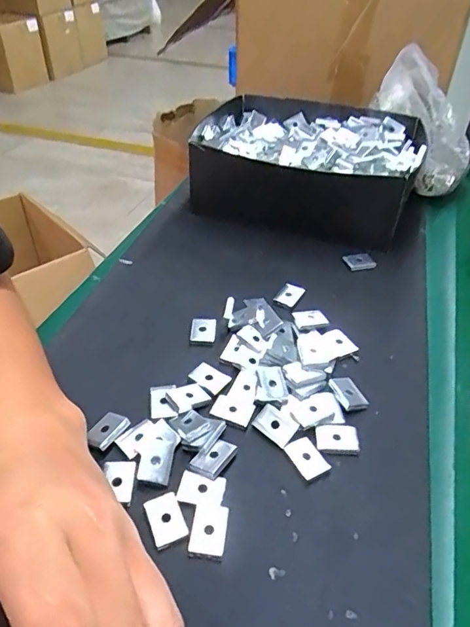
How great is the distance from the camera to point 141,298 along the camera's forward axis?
463 mm

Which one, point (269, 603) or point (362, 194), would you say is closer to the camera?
point (269, 603)

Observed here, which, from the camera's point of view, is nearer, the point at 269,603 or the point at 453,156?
the point at 269,603

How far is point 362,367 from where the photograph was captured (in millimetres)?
394

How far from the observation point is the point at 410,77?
615 millimetres

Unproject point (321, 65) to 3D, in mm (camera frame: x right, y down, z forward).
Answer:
(140, -402, 786)

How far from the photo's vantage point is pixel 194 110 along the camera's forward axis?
156.3 centimetres

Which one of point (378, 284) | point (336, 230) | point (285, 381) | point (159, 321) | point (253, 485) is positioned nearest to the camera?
point (253, 485)

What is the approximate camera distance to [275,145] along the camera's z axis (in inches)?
23.80

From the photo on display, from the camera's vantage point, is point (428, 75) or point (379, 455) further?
point (428, 75)

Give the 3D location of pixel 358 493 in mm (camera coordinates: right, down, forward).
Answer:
(80, 116, 314)

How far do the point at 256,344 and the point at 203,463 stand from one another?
112 millimetres

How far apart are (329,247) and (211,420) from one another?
0.882 feet

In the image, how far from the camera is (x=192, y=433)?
32.9cm

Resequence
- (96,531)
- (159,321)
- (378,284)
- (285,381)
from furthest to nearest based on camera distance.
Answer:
(378,284) > (159,321) > (285,381) > (96,531)

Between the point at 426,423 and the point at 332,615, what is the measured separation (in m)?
0.15

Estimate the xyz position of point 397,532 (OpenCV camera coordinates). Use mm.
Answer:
(99, 133, 295)

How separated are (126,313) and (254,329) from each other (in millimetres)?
123

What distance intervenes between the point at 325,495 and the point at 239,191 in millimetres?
345

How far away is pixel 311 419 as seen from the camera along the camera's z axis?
34.1 cm

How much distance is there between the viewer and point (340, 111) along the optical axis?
0.63 m

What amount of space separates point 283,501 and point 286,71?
0.82 m

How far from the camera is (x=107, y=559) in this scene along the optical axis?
166 mm
